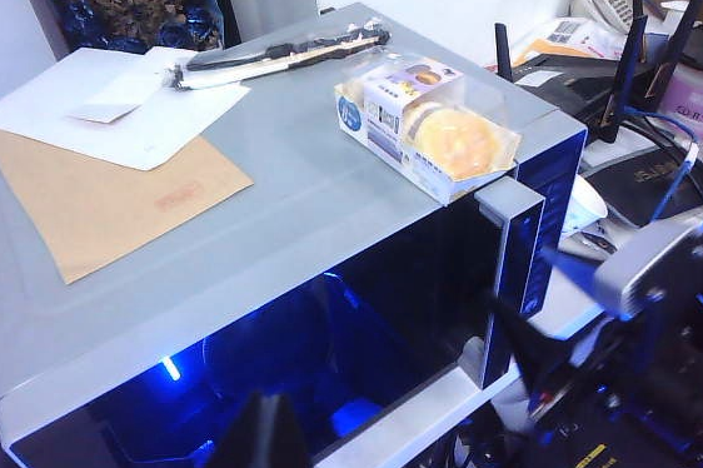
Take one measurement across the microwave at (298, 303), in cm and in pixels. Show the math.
True size ≈ 31.9 cm
Opposite edges: (240, 103), (340, 445)
Size in pixels = √((340 − 240)² + (445 − 103)²) = 356 px
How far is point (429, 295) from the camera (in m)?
0.46
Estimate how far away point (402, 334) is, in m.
0.47
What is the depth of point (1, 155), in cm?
48.1
